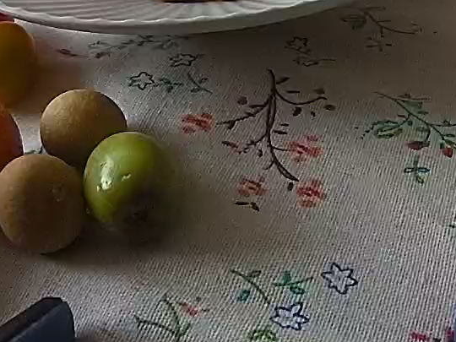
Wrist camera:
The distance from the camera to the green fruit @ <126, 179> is 0.15 meters.
